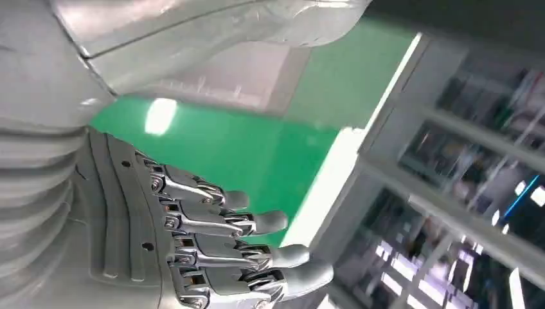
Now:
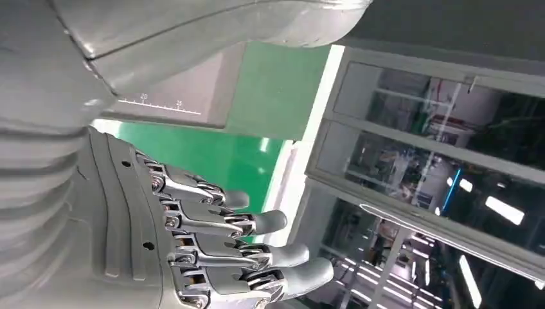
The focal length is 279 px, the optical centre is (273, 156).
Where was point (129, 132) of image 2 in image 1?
[185, 113]
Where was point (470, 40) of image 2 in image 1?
out of view
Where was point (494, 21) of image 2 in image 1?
out of view
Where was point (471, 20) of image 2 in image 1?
out of view
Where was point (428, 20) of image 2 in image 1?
out of view
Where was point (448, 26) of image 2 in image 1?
out of view
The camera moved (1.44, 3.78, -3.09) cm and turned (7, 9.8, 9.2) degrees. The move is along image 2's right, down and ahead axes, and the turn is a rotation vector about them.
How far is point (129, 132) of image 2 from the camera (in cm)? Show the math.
Match in image 1: (185, 113)
Lens distortion: small
Without the rotation = (185, 113) rotated by (-7, -9.8, -9.2) degrees = (127, 165)
Disparity in y = 165 - 132 = 33 px
Pixels from centre = 165 - 156 = 9 px
Depth = (focal length * move down - pixels from centre * move ahead) / disparity = (279 * 3.78 - 9 * (-3.09)) / 33 = (1054.62 - (-27.81)) / 33 = 1082.43 / 33 = 32.8 cm
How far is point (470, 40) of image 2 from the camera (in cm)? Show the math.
Match in image 1: out of view, so can't triangulate
Depth by eye ~ 24.3 cm
